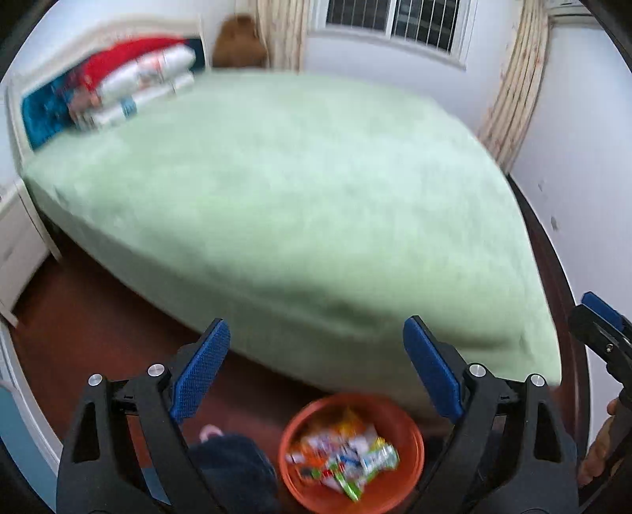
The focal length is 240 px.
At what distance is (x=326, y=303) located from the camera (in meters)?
0.22

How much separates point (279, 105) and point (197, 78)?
139.5cm

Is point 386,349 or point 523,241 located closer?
point 386,349

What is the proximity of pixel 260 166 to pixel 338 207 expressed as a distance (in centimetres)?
15.1

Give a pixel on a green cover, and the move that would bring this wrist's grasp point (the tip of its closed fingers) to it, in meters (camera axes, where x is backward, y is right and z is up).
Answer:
[296,189], offset (-0.179, -0.027, 0.123)

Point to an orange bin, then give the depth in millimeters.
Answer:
(410,446), 320 millimeters

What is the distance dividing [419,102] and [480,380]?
144.1cm

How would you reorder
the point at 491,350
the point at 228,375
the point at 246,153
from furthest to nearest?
the point at 228,375
the point at 246,153
the point at 491,350

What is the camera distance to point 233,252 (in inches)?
9.51

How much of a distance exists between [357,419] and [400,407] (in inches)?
5.90

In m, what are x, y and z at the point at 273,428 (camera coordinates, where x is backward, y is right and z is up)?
(-0.510, -0.114, -0.439)

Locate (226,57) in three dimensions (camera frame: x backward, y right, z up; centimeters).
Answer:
(-154.9, -83.8, 183.3)

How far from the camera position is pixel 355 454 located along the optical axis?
0.36 metres

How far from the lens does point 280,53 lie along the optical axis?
5.693 ft

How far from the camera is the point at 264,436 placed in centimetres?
49.2

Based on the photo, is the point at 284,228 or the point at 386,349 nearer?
the point at 386,349

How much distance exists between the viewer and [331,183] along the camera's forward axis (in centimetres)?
32.9

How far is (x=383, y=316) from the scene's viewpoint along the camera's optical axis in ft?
0.69

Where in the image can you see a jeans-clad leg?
[233,466]

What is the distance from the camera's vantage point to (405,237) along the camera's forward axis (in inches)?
10.35
